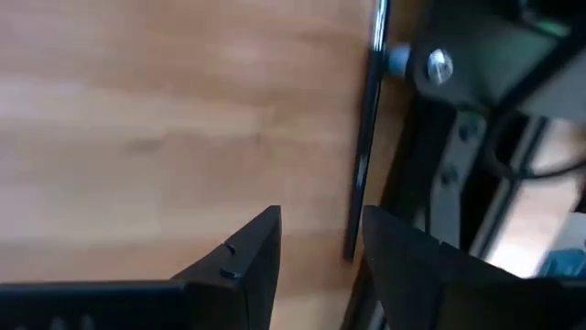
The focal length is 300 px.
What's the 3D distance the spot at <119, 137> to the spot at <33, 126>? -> 23 millimeters
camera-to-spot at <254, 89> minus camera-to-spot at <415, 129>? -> -25 millimeters
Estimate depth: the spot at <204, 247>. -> 125 millimeters
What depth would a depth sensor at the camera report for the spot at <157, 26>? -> 90 millimeters
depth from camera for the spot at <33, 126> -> 88 millimeters
